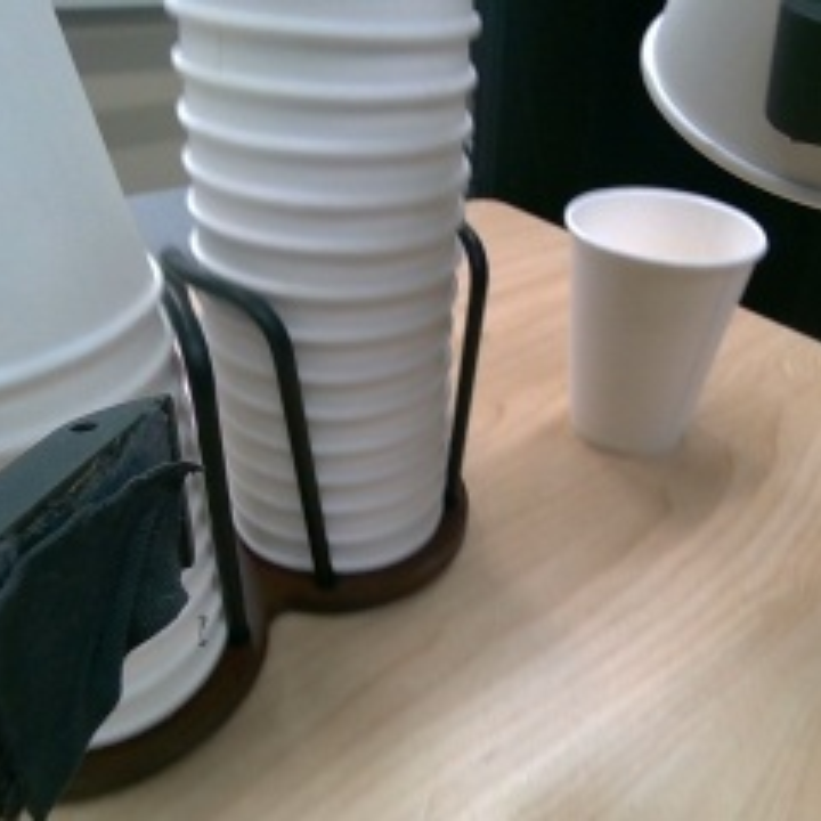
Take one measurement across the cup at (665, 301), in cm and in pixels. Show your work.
True span ≈ 12.8 cm
Edges: (665, 189), (665, 449)
Span in the image = 449 - 189 = 260 px
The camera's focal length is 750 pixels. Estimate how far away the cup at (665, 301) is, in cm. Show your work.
Depth = focal length * true span / span in the image = 750 * 12.8 / 260 = 36.9 cm
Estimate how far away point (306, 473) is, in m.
0.245
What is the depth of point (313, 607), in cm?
27.6
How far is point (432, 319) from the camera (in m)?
0.242
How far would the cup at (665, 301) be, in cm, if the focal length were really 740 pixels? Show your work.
Depth = focal length * true span / span in the image = 740 * 12.8 / 260 = 36.4 cm
